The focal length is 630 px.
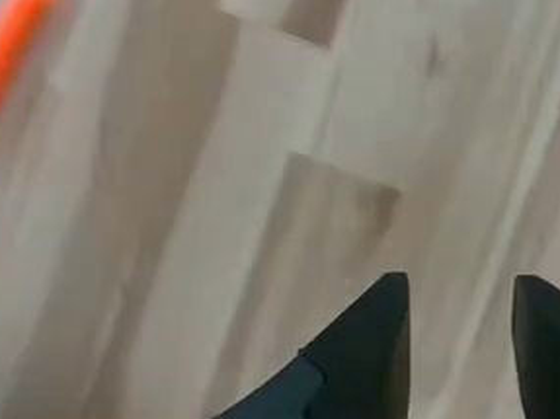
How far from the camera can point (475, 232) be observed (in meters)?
0.226

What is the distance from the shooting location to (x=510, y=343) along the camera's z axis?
0.226 meters

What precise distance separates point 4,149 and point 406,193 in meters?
0.151

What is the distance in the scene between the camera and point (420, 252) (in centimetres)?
23.1

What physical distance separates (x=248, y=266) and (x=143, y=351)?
0.052 meters

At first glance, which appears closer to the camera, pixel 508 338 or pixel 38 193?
pixel 508 338

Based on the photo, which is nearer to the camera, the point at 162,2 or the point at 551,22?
the point at 551,22

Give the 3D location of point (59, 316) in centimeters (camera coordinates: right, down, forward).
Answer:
(-8.0, 4.0, 25.9)

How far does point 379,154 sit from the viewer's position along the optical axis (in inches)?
9.14

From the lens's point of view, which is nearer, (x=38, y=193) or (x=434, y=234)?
(x=434, y=234)

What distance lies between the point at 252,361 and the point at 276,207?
5.9 cm

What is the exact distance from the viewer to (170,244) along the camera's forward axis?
24.9cm

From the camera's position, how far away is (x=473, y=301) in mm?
228

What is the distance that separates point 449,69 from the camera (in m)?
0.225

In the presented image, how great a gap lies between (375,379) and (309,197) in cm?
17.2

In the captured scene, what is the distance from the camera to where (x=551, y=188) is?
22.0 cm

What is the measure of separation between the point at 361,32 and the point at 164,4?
73 millimetres

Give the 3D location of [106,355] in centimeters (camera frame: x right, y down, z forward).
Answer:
(-6.3, 5.5, 25.6)

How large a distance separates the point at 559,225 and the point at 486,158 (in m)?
0.037

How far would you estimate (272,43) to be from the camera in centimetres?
23.8

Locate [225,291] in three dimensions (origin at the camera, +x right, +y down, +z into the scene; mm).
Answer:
(-19, 31, 246)
